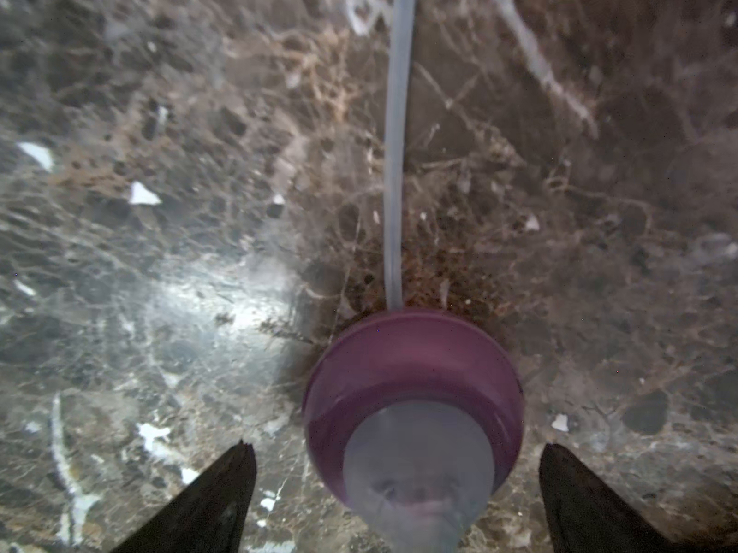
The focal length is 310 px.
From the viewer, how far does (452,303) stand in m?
0.095

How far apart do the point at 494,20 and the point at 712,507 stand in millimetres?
181

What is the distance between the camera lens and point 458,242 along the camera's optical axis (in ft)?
0.296

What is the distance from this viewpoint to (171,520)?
2.72 inches

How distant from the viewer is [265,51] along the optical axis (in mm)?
82

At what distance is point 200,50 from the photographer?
0.272 feet

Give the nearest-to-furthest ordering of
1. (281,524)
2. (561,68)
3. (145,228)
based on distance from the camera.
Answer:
(561,68) < (145,228) < (281,524)

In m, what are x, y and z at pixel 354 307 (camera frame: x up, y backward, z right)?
(-0.009, -0.099, -0.004)

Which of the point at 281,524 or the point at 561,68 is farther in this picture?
the point at 281,524

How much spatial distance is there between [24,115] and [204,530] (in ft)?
0.359

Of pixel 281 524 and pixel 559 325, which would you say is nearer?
pixel 559 325

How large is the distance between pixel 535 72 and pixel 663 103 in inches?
1.38

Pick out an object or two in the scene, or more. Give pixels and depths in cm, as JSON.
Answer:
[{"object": "purple collar", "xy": [411, 364], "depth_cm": 7.7}, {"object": "pale straw", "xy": [394, 143], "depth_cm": 8.5}]

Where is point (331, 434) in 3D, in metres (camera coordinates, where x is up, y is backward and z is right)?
(-0.039, -0.082, -0.009)

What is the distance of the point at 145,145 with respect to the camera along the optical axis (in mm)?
90

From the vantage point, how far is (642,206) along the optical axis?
3.27 inches

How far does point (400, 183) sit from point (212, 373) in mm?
85

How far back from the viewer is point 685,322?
3.57 inches
